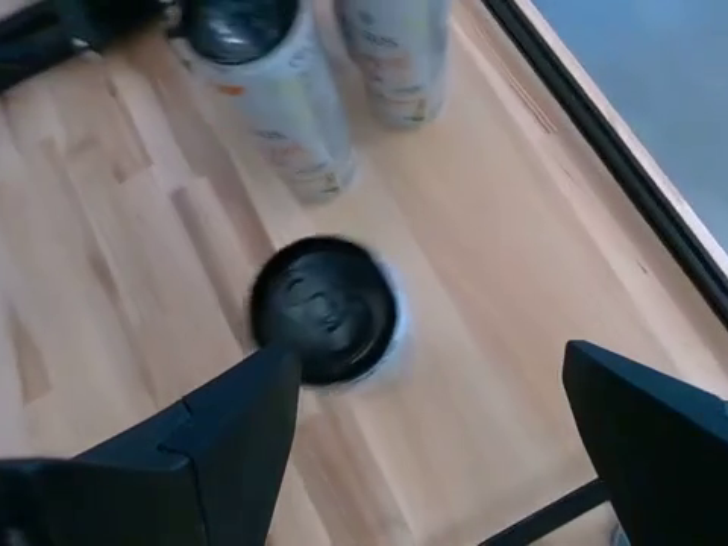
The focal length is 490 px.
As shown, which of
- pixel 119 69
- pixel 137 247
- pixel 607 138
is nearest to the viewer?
pixel 607 138

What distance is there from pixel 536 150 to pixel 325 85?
16.8 centimetres

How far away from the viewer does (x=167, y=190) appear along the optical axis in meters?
0.54

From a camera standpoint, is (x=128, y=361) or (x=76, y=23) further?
(x=76, y=23)

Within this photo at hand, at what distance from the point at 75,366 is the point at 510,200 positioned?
1.473 feet

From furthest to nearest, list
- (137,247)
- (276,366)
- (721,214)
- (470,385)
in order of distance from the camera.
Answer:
(721,214)
(137,247)
(470,385)
(276,366)

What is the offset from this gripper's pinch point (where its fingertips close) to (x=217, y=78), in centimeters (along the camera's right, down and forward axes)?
(-8.1, -10.3, 10.8)

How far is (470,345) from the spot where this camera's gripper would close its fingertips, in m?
0.21

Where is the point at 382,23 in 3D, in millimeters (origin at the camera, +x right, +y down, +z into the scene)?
(10, -127, 249)

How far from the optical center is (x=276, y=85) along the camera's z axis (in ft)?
0.72

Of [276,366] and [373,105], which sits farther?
[373,105]

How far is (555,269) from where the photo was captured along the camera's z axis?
12.54 inches

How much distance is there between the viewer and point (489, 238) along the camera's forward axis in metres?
0.33

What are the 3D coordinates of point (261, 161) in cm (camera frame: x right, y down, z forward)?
(-7.5, -8.2, 36.7)

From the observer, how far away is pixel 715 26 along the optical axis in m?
1.38

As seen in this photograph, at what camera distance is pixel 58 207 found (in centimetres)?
55.2

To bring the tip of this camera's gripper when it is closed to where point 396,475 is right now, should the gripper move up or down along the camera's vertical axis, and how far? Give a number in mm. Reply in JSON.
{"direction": "down", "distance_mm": 107}

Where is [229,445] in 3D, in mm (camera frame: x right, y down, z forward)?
(-19, 24, 70)

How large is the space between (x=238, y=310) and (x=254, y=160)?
7.18 inches

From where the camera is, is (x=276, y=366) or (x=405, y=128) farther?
(x=405, y=128)

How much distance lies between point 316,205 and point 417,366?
133mm

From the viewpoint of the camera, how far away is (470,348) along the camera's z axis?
1.031ft

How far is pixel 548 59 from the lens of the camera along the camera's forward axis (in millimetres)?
500

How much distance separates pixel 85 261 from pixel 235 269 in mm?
164

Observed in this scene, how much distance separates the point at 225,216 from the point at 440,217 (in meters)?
0.27

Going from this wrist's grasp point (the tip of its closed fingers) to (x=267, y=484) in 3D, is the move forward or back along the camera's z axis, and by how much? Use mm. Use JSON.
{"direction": "back", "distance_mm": 22}

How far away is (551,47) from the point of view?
500 millimetres
